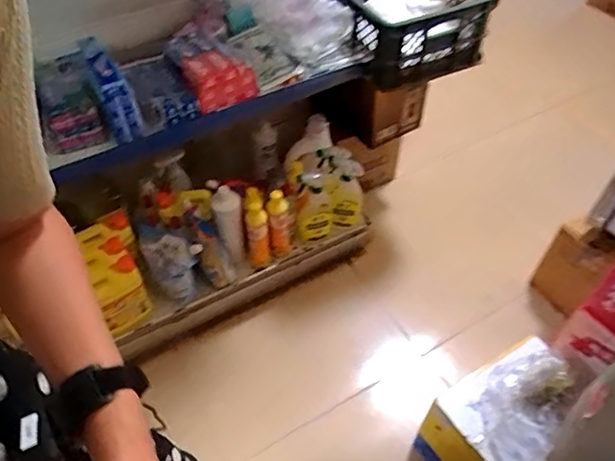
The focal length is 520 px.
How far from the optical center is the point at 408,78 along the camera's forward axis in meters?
1.191

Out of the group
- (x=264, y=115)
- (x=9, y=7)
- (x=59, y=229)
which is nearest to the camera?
(x=9, y=7)

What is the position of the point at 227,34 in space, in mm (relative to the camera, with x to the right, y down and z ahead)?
(-191, -466, 1233)

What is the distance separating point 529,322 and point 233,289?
0.973 metres

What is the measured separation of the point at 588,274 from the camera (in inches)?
55.99

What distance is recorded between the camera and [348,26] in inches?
45.30

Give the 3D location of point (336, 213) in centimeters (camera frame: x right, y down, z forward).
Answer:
(8.2, -4.8, 149.4)

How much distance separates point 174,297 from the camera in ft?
4.476

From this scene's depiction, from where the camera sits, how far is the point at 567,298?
4.914ft

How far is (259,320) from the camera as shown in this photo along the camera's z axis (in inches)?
64.92

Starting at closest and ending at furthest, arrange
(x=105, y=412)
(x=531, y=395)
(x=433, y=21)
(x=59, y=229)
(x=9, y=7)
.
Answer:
(x=9, y=7)
(x=105, y=412)
(x=59, y=229)
(x=531, y=395)
(x=433, y=21)

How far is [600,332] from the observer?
105.2cm

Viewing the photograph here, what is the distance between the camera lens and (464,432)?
1082 mm

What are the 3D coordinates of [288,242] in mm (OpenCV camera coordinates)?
(-54, 35, 1474)

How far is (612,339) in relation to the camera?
3.366 ft

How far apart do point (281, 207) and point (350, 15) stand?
1.588 feet

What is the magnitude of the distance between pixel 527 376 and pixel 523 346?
100mm

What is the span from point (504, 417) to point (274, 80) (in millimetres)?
855

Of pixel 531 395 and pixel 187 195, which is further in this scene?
pixel 187 195

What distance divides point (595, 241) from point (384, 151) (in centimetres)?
63.9

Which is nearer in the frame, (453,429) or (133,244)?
(453,429)

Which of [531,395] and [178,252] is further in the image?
[178,252]

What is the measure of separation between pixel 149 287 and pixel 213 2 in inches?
27.84
